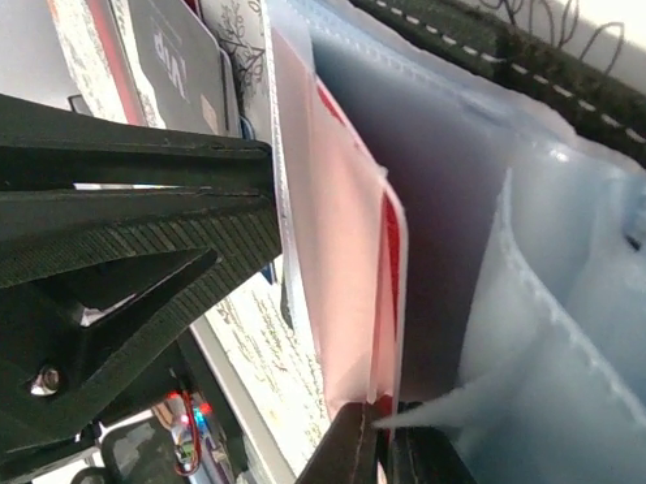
**i need the depth for the point at (340, 42)
In cm, please.**
7.6

**which of the point at (358, 286) and the point at (249, 178) does the camera see from farther away**
point at (249, 178)

**Estimate depth: the point at (244, 377). In cm, please.**
28.0

